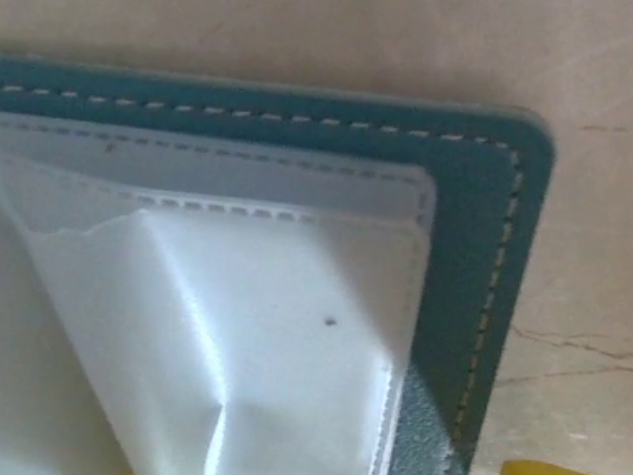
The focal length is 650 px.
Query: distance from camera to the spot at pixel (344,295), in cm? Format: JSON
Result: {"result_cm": 7.3}
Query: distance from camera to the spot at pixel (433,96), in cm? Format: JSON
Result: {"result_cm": 7.1}
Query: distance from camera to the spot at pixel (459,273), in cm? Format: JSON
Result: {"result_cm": 7.6}
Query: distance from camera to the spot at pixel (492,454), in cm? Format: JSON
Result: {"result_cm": 9.5}
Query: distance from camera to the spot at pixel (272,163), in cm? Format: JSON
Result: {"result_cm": 7.0}
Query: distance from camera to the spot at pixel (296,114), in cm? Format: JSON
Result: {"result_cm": 7.0}
